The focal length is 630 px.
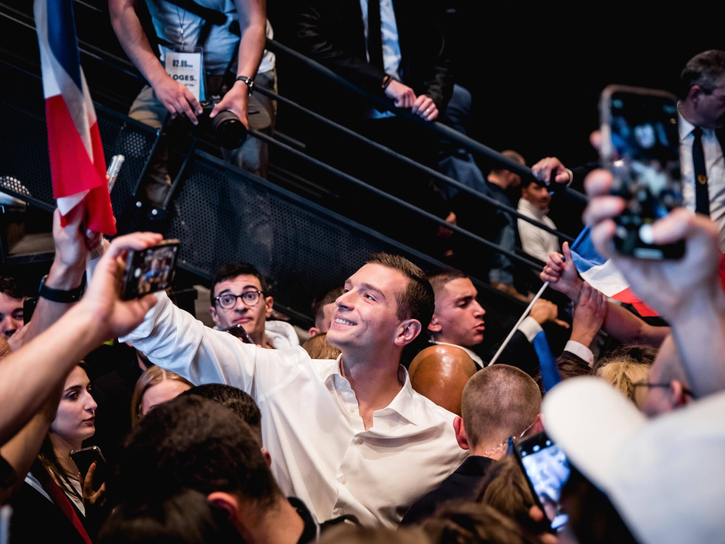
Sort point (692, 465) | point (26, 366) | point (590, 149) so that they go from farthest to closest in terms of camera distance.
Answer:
point (590, 149), point (26, 366), point (692, 465)

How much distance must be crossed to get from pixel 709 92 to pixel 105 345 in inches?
147

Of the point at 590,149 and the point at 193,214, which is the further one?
the point at 590,149

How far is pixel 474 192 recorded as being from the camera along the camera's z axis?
367 centimetres

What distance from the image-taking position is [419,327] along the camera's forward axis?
2729mm

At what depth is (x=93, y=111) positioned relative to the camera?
1.76 meters

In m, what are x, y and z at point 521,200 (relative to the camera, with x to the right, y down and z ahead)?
(1.29, -0.58, 5.16)

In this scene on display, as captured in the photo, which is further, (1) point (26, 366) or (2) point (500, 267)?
(2) point (500, 267)

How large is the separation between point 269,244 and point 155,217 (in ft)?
2.18

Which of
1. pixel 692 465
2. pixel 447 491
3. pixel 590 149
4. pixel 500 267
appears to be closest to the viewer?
pixel 692 465

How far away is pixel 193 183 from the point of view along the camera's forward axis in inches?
140

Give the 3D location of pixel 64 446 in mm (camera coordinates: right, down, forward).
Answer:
(-1213, 709, 2539)

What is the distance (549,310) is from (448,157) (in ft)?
4.84

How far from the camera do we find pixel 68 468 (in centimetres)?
245

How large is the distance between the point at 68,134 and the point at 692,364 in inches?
64.1

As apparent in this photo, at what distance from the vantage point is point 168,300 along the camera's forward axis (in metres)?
2.19

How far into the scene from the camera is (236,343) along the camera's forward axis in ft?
7.83

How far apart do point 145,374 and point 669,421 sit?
2.18 metres

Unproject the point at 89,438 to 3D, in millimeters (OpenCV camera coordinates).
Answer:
(-1296, 791, 2955)

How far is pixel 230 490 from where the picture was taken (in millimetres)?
1437

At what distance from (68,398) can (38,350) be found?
1412mm

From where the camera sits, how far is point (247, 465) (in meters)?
1.48
